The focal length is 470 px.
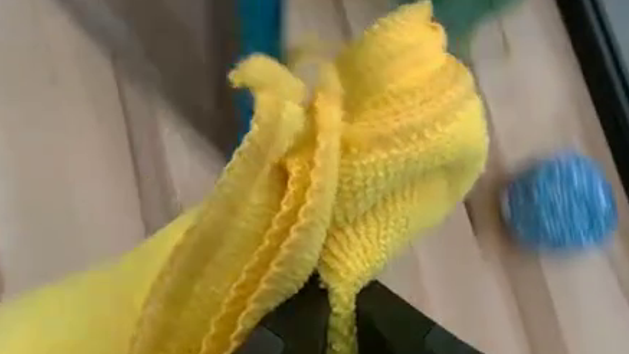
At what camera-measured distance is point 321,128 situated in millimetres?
95

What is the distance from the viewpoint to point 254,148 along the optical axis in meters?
0.098

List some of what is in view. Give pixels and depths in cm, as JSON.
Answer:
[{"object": "cloth", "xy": [330, 259], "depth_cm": 9.1}]

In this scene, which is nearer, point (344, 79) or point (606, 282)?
point (344, 79)

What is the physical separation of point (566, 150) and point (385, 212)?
29.8 centimetres

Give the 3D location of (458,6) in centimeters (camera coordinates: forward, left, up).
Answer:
(30.9, -9.2, 10.8)

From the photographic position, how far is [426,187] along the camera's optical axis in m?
0.099

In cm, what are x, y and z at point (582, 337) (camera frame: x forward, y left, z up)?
(30.7, -17.6, -10.6)

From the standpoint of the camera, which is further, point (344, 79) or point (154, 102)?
point (154, 102)

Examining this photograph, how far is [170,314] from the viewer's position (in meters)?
0.102

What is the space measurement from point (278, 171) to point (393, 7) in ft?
0.855

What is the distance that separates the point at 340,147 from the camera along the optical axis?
0.315 feet

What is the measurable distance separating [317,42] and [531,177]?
5.96 inches

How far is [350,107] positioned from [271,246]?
33 mm

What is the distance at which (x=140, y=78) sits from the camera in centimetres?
25.3

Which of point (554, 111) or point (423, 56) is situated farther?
point (554, 111)

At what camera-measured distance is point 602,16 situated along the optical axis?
374 millimetres

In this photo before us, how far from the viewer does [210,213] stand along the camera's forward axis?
100 millimetres
